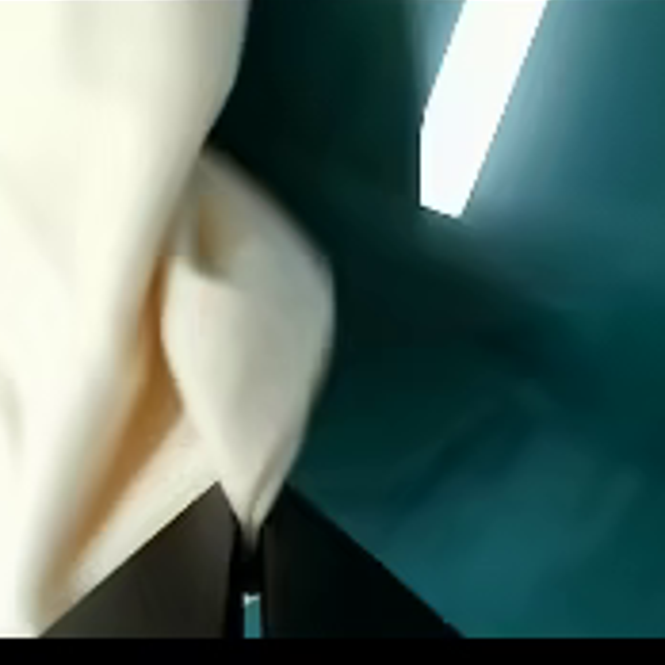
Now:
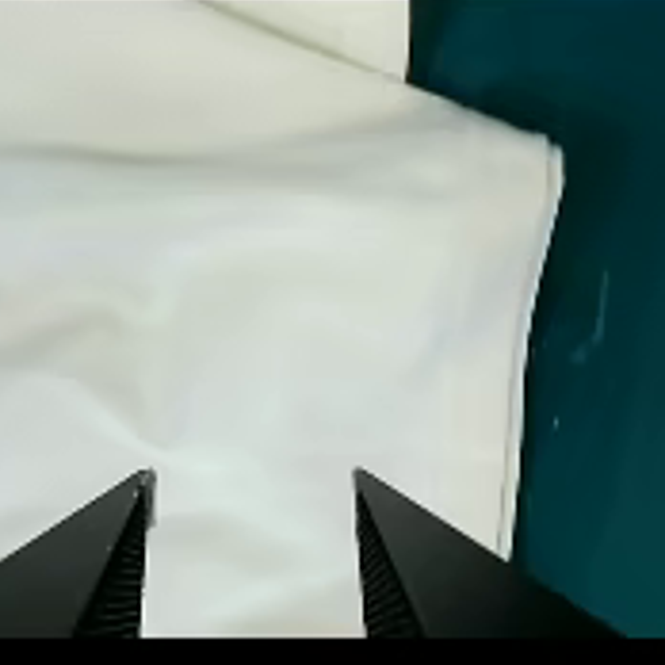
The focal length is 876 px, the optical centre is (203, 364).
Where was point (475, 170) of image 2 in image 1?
out of view
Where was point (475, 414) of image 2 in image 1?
out of view
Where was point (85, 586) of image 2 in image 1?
on the gripper
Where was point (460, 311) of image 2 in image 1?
out of view
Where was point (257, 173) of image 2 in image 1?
out of view
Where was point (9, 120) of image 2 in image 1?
out of view
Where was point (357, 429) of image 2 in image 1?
out of view
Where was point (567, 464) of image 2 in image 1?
out of view
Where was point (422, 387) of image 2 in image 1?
out of view
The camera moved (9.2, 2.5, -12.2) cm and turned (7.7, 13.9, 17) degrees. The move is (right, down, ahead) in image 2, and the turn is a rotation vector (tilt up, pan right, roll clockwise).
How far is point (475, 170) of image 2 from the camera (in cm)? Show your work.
In image 1: out of view, so can't triangulate
Depth ≈ 26.0 cm
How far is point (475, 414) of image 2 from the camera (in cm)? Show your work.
In image 1: out of view, so can't triangulate
Depth ≈ 27.9 cm
